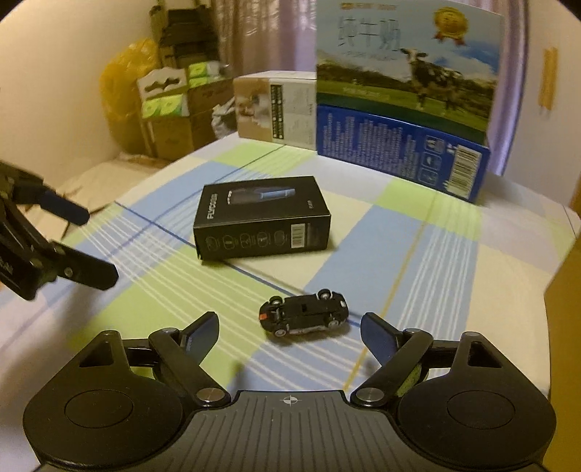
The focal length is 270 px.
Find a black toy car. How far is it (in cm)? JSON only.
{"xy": [303, 313], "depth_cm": 19.8}
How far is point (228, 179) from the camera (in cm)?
39.6
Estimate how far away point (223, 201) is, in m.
0.262
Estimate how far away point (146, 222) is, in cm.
32.0
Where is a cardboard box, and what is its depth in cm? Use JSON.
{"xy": [265, 217], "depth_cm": 24.1}
